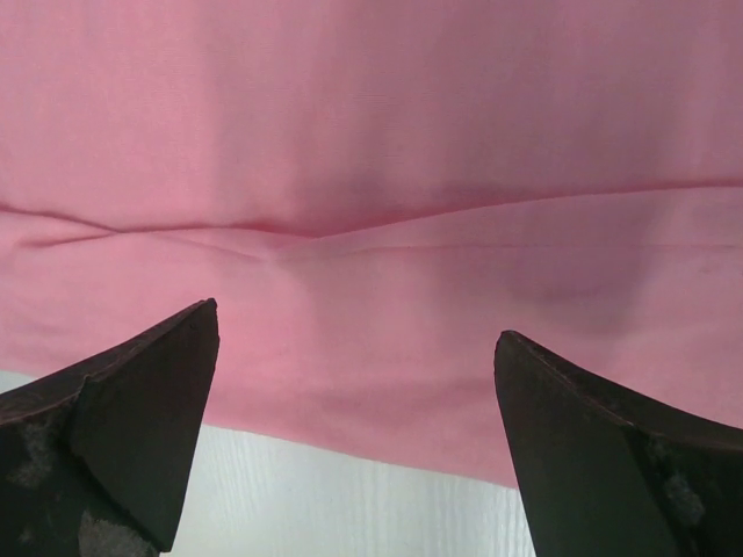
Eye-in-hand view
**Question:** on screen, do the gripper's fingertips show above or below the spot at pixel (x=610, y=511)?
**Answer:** Above.

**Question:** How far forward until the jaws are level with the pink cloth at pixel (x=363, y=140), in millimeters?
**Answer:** 63 mm forward.

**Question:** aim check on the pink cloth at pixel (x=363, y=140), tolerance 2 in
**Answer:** yes

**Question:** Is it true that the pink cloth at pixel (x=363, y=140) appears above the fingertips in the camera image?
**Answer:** Yes.

